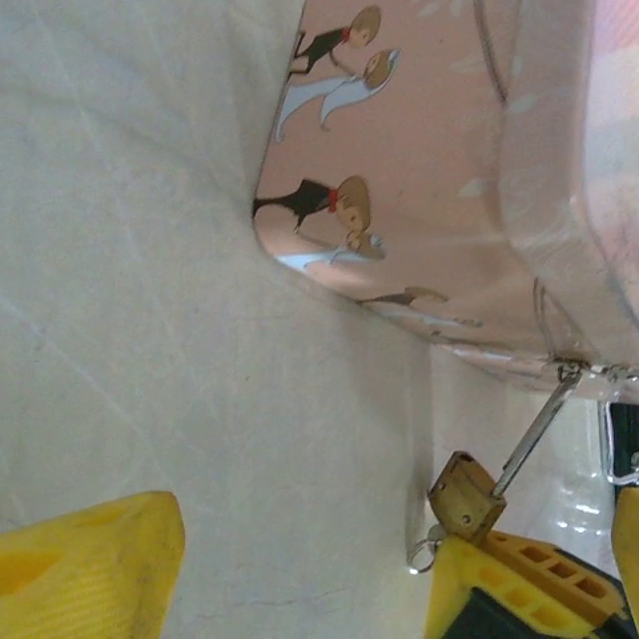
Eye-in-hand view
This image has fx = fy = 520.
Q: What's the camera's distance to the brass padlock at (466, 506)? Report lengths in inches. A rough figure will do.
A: 8 inches
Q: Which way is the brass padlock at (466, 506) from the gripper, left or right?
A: Right
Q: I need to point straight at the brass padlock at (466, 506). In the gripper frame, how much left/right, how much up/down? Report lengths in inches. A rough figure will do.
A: Right: 1 inch, down: 3 inches
